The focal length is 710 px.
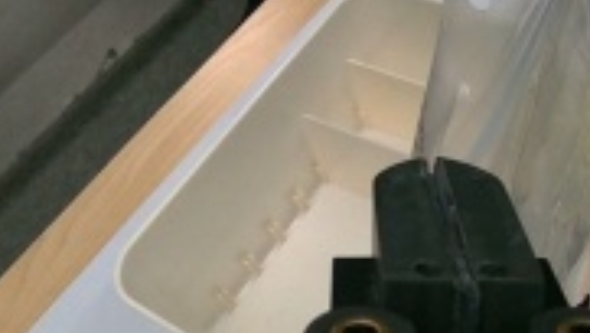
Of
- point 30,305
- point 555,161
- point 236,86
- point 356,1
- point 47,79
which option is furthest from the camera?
point 47,79

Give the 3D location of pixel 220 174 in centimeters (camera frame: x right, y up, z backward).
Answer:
(-3.9, -0.4, -38.3)

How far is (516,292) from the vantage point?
0.08 metres

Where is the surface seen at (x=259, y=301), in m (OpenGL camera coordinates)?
(-0.020, -0.079, -0.413)

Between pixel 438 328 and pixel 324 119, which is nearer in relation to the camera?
pixel 438 328

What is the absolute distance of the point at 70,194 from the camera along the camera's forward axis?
140.7 centimetres

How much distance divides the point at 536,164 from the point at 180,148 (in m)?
0.41

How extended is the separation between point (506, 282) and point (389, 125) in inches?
15.02

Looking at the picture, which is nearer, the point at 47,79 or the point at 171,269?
the point at 171,269

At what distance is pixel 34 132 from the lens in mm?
1530

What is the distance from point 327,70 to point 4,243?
112.2cm

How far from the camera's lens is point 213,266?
40.2 centimetres

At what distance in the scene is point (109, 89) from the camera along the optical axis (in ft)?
5.12

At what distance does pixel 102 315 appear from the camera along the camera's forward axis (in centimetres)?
44.4

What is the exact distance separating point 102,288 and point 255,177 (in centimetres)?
13.1

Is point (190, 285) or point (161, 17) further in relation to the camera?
point (161, 17)

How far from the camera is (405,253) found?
8.6 cm

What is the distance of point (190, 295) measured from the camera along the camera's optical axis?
391mm

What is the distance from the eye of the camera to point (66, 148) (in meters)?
1.48

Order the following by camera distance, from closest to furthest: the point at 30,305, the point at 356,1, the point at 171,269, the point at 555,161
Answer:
1. the point at 555,161
2. the point at 171,269
3. the point at 356,1
4. the point at 30,305

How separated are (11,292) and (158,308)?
192 mm

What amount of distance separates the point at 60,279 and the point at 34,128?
44.04 inches

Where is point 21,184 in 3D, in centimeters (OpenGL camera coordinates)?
(-53.9, -3.6, -145.8)
